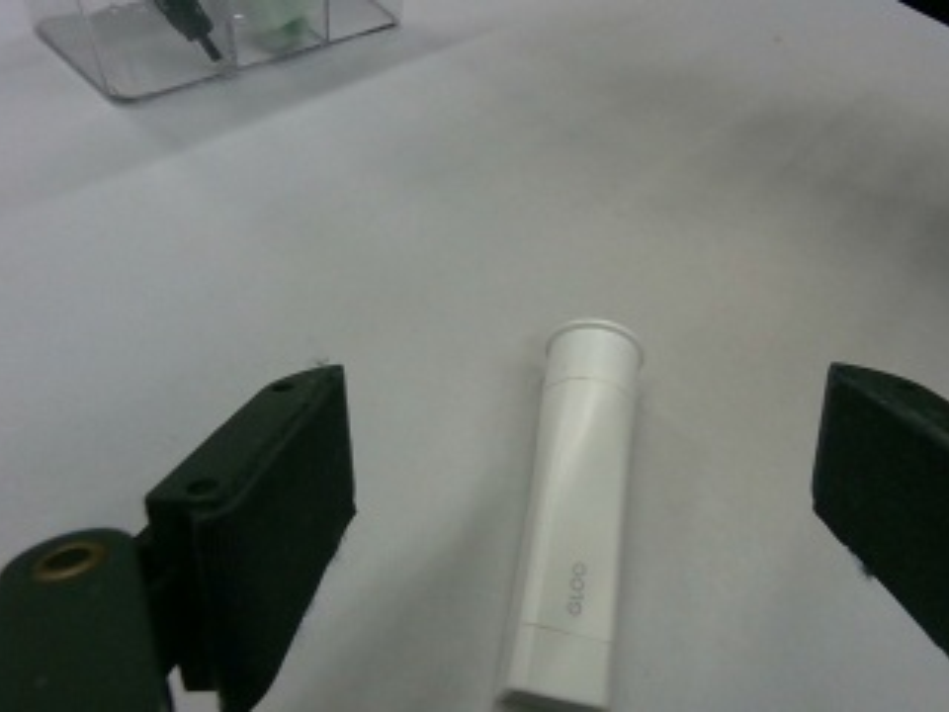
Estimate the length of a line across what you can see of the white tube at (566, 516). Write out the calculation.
True size ≈ 2.0 cm
Endpoints: (528, 513), (620, 522)
Size in the image = √((620 − 528)² + (522 − 513)²) = 92 px
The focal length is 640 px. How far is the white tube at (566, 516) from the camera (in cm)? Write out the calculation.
Distance from the camera = focal length × true size ÷ size in the image = 640 × 2.0 ÷ 92 = 13.9 cm
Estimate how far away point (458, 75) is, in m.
0.268
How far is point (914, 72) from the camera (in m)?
0.376
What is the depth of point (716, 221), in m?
0.245
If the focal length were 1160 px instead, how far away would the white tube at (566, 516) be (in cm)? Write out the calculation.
Distance from the camera = focal length × true size ÷ size in the image = 1160 × 2.0 ÷ 92 = 25.2 cm
